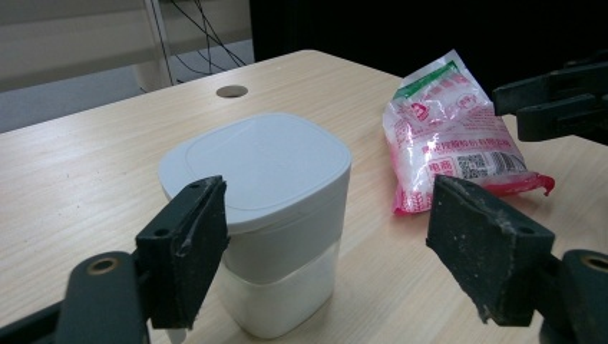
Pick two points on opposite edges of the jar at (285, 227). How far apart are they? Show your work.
Physical size ≈ 12.6 cm
Endpoints: (232, 124), (324, 302)
Size in pixels = √((324 − 232)² + (302 − 124)²) = 200 px
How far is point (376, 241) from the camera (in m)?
0.254
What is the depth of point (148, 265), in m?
0.061
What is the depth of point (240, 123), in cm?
17.6
